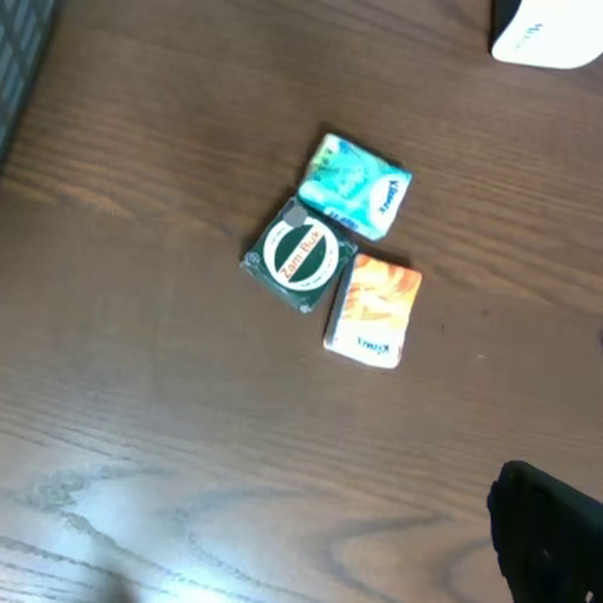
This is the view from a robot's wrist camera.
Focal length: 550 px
**The green packet located at (295, 260) sideways from the fingers: how far? (in centimeters) Number only. Count left as positive.**
-5.3

**Report the distance the green packet located at (295, 260) lies ahead of the fingertips along the gripper's heading. (in centimeters) Number only.**
30.3

